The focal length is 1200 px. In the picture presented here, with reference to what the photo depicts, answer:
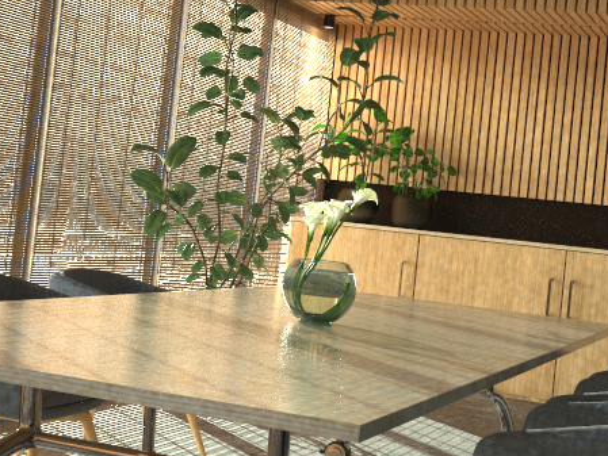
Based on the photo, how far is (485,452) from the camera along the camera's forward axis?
3189 mm

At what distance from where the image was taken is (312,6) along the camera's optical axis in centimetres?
1008

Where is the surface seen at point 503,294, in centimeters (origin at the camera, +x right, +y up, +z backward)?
(162, -54, -970)

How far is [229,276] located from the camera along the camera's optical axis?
8874 mm

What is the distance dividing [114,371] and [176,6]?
561 cm

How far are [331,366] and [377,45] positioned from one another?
25.2 ft

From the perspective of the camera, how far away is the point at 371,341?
4.23 metres

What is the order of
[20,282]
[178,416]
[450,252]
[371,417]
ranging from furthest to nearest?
[450,252] → [178,416] → [20,282] → [371,417]

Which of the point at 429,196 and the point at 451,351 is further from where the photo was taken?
the point at 429,196

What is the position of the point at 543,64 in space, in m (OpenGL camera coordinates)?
(2.07, 1.41, -10.22)

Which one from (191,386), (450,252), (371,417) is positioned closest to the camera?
(371,417)

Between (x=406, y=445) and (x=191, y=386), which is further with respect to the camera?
(x=406, y=445)

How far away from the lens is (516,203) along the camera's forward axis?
10488mm

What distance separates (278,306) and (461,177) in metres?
5.46

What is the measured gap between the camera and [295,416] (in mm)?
2627

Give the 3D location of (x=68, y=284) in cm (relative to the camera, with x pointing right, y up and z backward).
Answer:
(-113, -27, -587)

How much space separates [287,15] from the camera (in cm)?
995

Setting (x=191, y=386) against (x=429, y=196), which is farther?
(x=429, y=196)

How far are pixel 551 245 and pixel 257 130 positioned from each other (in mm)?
2544

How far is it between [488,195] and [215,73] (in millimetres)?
3435

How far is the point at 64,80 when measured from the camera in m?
7.16

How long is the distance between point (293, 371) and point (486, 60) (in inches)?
298

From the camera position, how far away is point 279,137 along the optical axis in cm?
875
